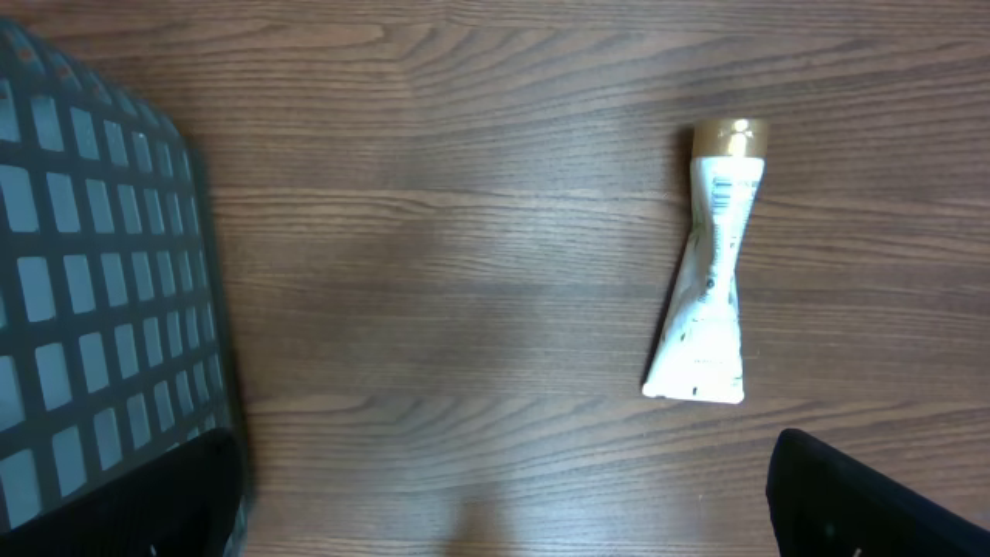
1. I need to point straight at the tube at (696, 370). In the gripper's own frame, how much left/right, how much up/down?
right by 14.9 centimeters, then down by 15.3 centimeters
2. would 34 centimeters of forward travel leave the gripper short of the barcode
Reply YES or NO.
NO
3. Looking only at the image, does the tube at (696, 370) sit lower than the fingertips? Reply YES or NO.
NO
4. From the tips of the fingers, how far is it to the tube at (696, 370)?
31.9 centimeters
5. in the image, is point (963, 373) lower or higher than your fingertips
higher
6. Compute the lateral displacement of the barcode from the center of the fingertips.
right by 14.8 centimeters
